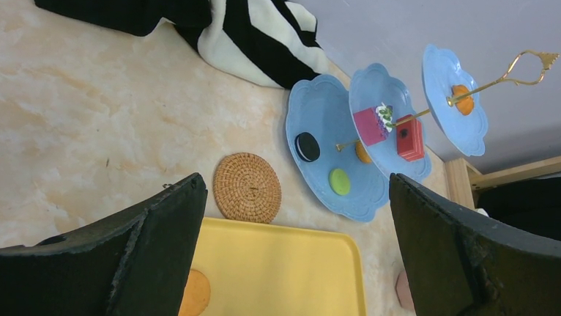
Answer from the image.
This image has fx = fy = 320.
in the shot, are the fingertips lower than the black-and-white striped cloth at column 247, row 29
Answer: yes
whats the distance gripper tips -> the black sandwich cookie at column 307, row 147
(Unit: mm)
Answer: 335
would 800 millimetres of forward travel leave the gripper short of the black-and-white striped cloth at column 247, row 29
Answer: no
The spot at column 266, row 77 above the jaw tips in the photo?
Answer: yes
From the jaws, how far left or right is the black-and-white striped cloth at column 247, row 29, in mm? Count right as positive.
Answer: -68
